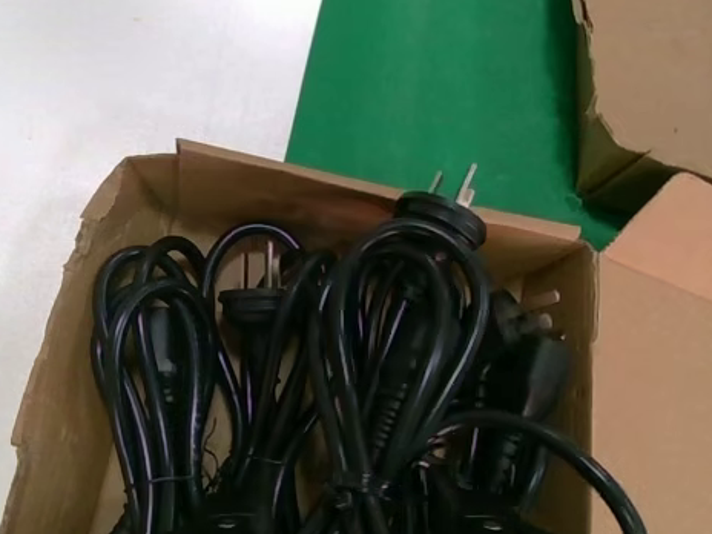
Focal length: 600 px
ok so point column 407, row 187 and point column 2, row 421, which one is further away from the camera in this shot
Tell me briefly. I'd go with point column 407, row 187.
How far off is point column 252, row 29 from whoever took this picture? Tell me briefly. Looks like 13.0 in.
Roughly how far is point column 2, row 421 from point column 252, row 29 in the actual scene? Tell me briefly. Somewhere around 9.2 in.
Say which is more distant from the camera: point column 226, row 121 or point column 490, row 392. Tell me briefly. Point column 226, row 121, by depth.
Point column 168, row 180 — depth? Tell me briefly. Its depth is about 9.9 in.
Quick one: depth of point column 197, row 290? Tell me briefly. Around 9.7 in.
